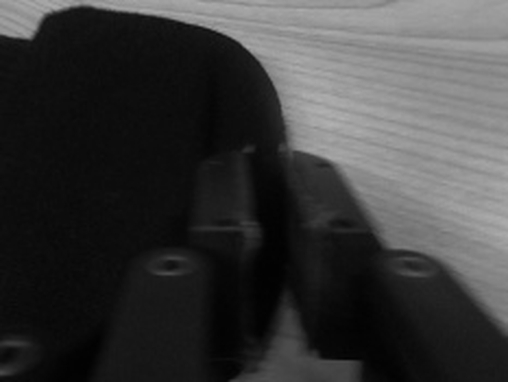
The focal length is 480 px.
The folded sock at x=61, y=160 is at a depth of 4in.
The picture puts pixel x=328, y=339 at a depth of 3in.
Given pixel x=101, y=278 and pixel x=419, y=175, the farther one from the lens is pixel x=419, y=175.
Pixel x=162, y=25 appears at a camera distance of 5in.
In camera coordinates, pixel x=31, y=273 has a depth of 4in.
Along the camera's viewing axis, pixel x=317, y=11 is 5in out.
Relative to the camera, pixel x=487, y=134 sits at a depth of 5in.
